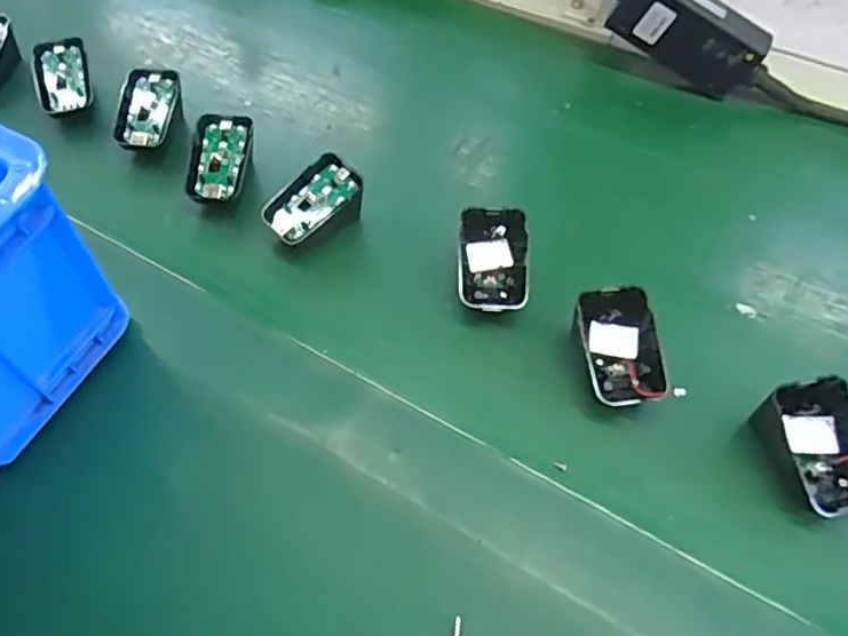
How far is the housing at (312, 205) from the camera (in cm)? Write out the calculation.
Edges: (278, 239), (356, 171)
Real size ≈ 7.4 cm
Size in the image = sqrt((356 - 278)^2 + (239 - 171)^2) = 103 px
Focal length ≈ 670 px
Depth = focal length * real size / size in the image = 670 * 7.4 / 103 = 48.1 cm
